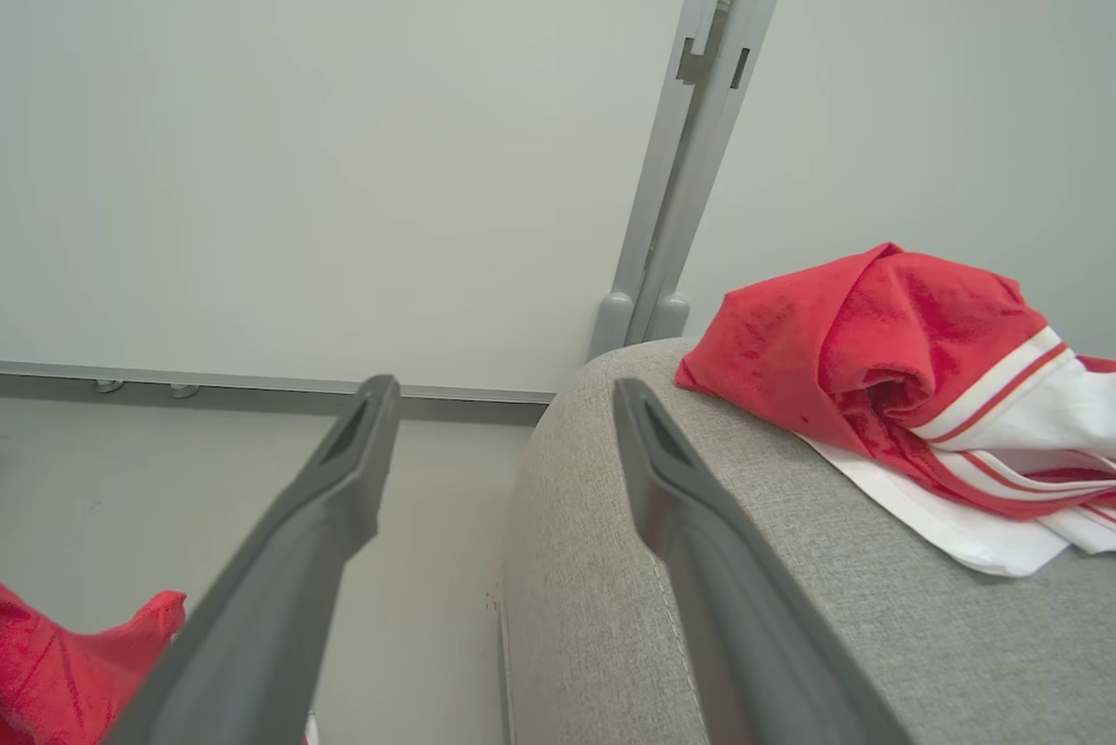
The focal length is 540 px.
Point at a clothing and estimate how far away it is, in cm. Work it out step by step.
Pixel: (888, 351)
Opposite edges: (915, 482), (1001, 278)
Span in the image = sqrt((1001 - 915)^2 + (482 - 278)^2) = 221 px
True span: about 9.3 cm
Distance from the camera = focal length * true span / span in the image = 540 * 9.3 / 221 = 22.7 cm
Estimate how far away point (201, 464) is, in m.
0.614
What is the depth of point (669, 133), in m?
0.479
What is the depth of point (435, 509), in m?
0.573
